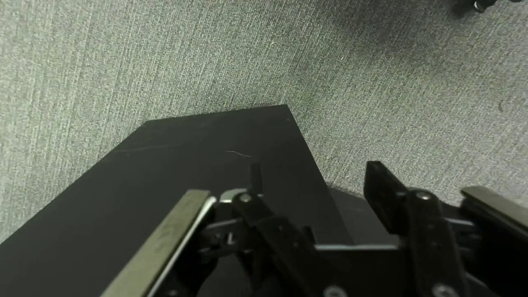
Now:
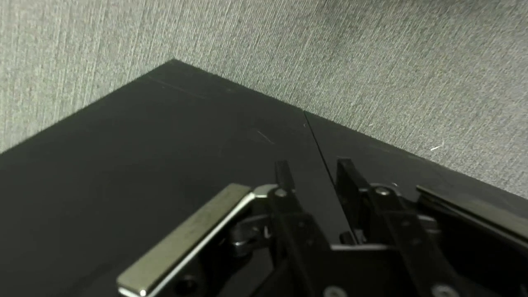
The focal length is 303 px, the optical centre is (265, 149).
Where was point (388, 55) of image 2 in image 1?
[360, 112]
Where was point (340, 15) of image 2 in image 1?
[312, 75]
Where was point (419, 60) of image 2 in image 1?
[390, 117]
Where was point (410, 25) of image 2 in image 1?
[380, 85]
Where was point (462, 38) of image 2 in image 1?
[430, 96]
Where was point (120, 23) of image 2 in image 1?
[95, 83]
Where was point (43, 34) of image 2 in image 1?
[17, 93]
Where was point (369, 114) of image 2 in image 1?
[345, 166]
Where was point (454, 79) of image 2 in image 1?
[425, 134]
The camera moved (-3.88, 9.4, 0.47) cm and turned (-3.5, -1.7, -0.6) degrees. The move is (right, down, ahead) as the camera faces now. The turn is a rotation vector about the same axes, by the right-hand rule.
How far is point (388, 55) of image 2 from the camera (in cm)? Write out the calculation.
Same point in image 1: (360, 112)
Lens distortion: small
Corrected for the turn = (360, 112) rotated by (3.5, 1.7, 0.6) degrees = (371, 94)
Disparity in y = 94 − 55 = 39 px
Pixels from centre = 94 − 149 = -55 px
Depth = (focal length × move down − pixels from centre × move ahead) ÷ disparity = (303 × 9.4 − (-55) × 0.47) ÷ 39 = (2848.2 − (-25.85)) ÷ 39 = 2874.05 ÷ 39 = 73.7 cm
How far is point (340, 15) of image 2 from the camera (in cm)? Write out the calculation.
Same point in image 1: (312, 75)
Lens distortion: small
Corrected for the turn = (312, 75) rotated by (3.5, 1.7, 0.6) degrees = (323, 55)
Disparity in y = 55 − 15 = 40 px
Pixels from centre = 55 − 149 = -94 px
Depth = (focal length × move down − pixels from centre × move ahead) ÷ disparity = (303 × 9.4 − (-94) × 0.47) ÷ 40 = (2848.2 − (-44.18)) ÷ 40 = 2892.38 ÷ 40 = 72.3 cm
